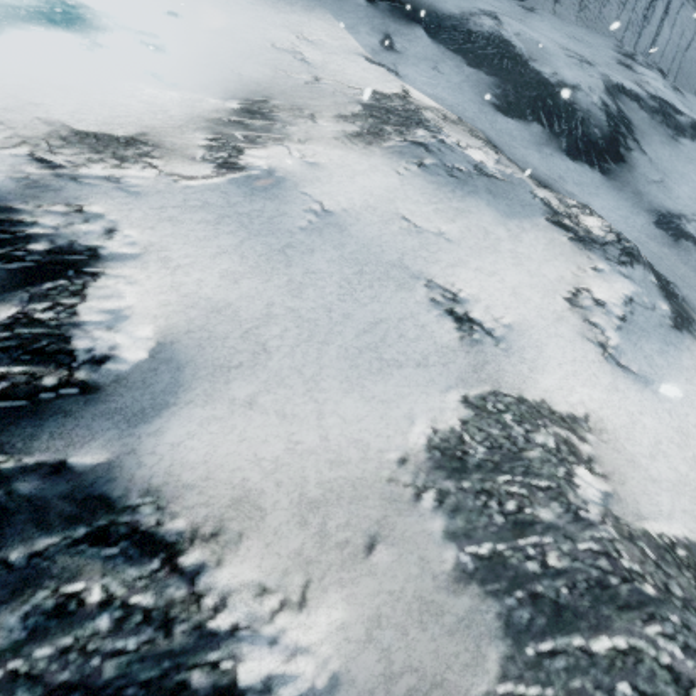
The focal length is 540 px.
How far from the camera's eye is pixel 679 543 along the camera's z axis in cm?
197

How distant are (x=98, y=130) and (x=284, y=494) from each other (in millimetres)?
2745

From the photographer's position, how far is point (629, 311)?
337cm

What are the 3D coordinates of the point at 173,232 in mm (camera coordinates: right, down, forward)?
(-863, -585, 2837)

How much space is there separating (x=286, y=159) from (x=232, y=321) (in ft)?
5.20

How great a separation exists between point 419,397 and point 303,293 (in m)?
0.82

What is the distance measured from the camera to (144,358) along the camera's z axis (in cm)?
227

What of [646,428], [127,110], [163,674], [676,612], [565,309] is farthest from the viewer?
[127,110]

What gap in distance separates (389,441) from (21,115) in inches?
118

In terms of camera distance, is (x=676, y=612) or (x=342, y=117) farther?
(x=342, y=117)

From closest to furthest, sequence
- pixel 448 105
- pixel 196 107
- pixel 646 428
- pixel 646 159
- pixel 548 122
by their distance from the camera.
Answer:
pixel 646 428
pixel 196 107
pixel 448 105
pixel 548 122
pixel 646 159

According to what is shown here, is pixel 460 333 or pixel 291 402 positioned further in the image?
pixel 460 333

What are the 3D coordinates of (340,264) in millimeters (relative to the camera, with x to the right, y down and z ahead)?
(-28, -462, 2999)

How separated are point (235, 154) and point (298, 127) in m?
0.78

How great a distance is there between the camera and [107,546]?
1.76 m

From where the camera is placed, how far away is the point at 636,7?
38.3 ft

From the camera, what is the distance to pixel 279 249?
295 centimetres

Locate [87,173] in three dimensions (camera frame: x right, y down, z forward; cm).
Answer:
(-136, -93, 304)

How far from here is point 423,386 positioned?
2487 mm

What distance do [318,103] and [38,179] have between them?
2565mm

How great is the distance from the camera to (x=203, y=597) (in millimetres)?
1654

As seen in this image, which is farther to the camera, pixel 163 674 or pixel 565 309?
pixel 565 309

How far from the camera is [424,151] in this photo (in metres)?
4.19
